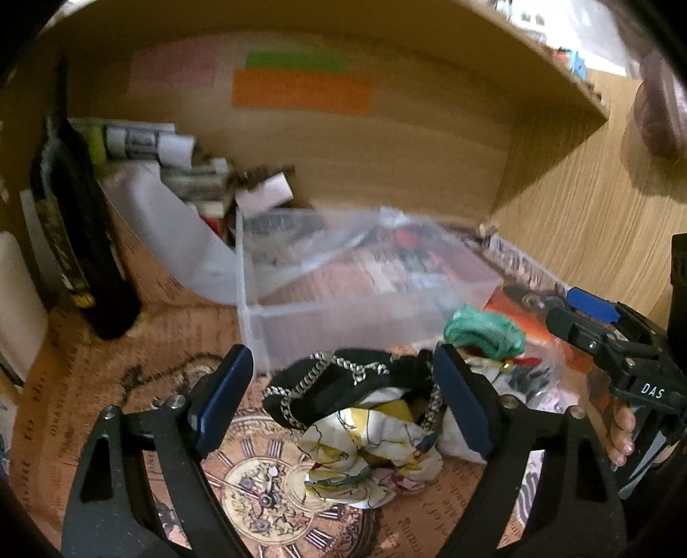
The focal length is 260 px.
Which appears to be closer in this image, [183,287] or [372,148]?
[183,287]

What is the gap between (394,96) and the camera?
336 millimetres

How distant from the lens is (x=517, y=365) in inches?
6.54

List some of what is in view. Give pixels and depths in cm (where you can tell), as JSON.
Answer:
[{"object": "white-yellow scarf", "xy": [369, 434], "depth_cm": 11.9}, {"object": "chain", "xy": [350, 366]}, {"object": "clear plastic box", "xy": [343, 300]}]

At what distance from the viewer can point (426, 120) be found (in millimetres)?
369

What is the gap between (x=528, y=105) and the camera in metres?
0.339

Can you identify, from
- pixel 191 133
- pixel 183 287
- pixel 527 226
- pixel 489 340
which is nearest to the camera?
pixel 489 340

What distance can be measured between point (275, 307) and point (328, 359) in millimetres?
60

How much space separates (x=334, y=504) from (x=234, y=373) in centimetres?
11.5

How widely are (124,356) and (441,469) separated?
28.5 cm

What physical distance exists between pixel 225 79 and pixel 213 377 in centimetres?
38.4

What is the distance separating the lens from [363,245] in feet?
1.291

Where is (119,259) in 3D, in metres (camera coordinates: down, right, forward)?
(-0.019, -0.231, 0.198)

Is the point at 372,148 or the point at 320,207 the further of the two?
the point at 320,207

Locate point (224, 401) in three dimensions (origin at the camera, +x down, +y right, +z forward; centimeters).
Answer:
(4.2, -4.1, 7.7)

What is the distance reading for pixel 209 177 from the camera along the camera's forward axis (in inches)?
9.93

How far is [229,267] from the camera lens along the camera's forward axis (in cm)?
29.9

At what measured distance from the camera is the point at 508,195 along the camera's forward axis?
1.474 ft
